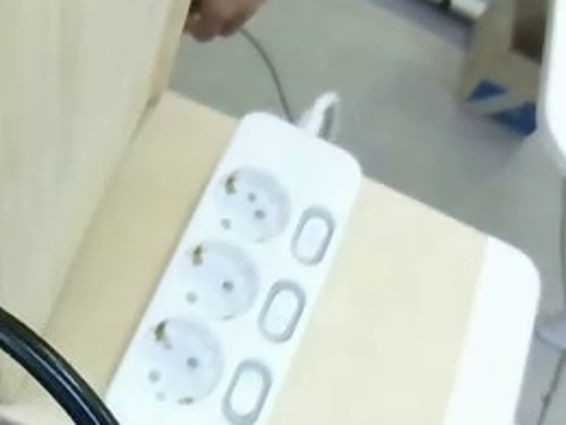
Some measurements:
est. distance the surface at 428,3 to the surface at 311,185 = 156.1 cm
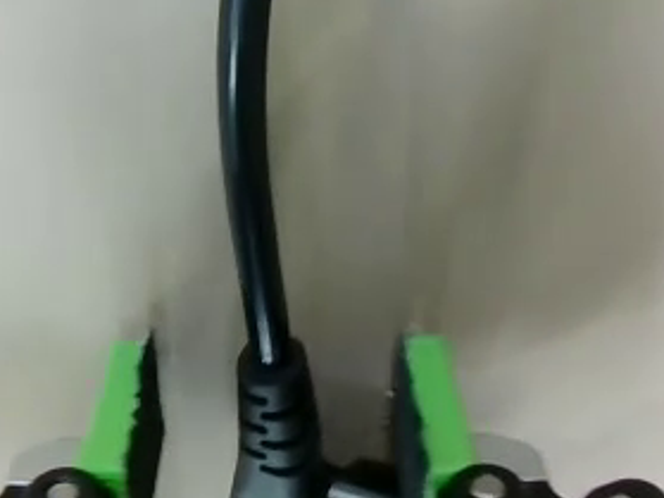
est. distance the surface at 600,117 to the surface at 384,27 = 4.2 cm
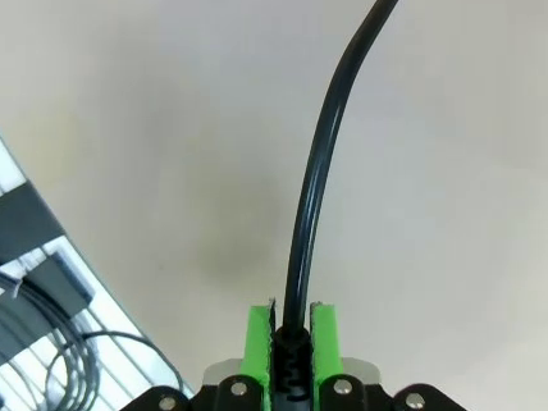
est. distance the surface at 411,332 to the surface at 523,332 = 9.8 cm
